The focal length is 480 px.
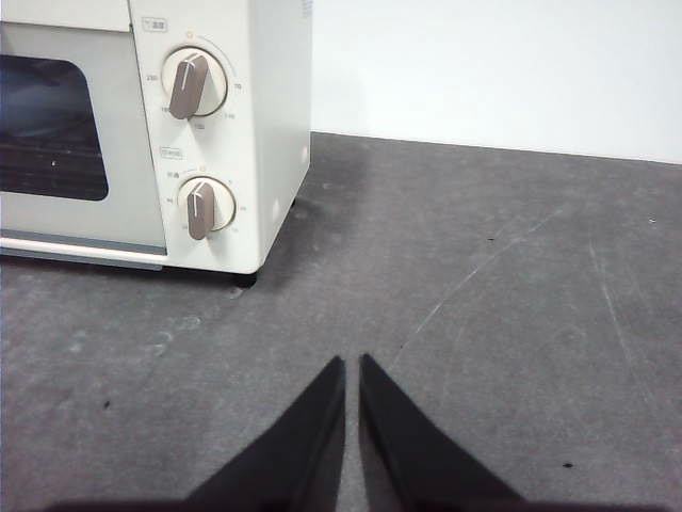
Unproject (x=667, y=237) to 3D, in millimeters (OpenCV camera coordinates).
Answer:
(326, -18, 495)

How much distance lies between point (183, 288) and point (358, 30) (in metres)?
0.44

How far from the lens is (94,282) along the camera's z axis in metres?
0.35

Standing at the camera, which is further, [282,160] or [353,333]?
[282,160]

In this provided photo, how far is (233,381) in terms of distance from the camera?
284 millimetres

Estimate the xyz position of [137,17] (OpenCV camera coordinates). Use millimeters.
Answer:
(-111, -125, 254)

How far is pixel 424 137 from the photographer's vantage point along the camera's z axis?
2.317 ft

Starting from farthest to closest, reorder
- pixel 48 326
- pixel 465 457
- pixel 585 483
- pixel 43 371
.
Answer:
pixel 48 326
pixel 43 371
pixel 585 483
pixel 465 457

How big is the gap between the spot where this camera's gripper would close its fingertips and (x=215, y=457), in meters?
0.15

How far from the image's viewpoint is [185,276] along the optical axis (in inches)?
14.59

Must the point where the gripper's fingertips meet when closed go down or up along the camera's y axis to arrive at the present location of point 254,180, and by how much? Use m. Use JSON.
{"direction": "up", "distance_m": 0.075}

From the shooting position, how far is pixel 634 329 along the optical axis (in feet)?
1.18

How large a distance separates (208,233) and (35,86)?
129 millimetres

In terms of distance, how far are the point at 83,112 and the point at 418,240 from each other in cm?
28.5

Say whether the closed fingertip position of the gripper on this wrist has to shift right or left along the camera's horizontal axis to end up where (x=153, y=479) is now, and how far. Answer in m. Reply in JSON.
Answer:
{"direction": "left", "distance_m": 0.093}

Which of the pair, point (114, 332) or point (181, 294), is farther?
point (181, 294)

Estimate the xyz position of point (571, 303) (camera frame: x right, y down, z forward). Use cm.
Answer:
(17.5, 3.9, 38.0)

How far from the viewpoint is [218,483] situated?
7.0 cm

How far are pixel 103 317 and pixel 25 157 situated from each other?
11.4 centimetres

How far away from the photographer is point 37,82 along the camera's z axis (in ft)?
0.92

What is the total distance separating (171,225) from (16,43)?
0.428 feet

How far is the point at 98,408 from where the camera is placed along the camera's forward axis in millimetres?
261

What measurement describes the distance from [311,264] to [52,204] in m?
0.19

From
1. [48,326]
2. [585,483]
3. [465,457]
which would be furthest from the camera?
[48,326]

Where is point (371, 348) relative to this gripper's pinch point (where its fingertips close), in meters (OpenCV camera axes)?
(0.014, 0.032, 0.195)

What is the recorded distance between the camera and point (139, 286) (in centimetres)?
35.5

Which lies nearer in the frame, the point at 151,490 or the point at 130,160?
the point at 151,490
